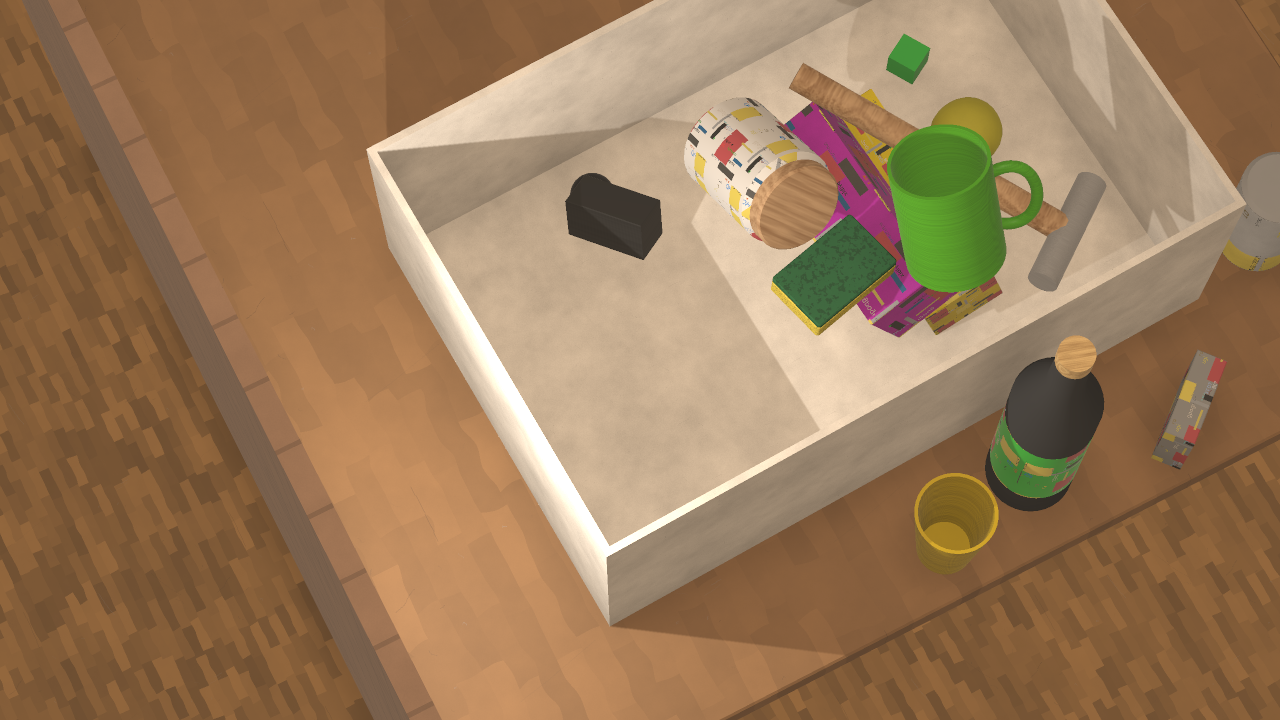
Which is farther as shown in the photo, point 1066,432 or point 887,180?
point 887,180

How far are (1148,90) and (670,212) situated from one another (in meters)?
0.445

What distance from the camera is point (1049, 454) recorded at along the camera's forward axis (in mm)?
2364

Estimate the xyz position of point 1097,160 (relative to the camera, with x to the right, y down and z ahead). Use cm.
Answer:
(41.2, -18.0, 262.2)

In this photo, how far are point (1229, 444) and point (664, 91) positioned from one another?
0.587 m

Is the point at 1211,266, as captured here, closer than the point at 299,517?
No

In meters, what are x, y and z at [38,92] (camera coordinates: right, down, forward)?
(-0.756, -0.336, 3.659)

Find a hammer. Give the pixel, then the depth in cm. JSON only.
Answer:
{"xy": [1010, 196], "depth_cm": 247.5}

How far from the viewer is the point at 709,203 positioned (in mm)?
2609

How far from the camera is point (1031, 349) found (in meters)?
2.418

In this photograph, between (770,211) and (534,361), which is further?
(534,361)

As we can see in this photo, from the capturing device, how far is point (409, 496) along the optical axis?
2.522 metres

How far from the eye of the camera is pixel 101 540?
3.465 m

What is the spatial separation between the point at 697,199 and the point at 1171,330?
43.6 centimetres

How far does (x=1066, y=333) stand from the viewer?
2.434 metres

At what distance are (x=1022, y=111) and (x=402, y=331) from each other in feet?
1.952

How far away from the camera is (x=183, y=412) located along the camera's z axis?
3.518 meters

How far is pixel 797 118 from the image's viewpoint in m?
2.493

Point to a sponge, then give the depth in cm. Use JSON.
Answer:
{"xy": [833, 274], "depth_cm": 240.6}
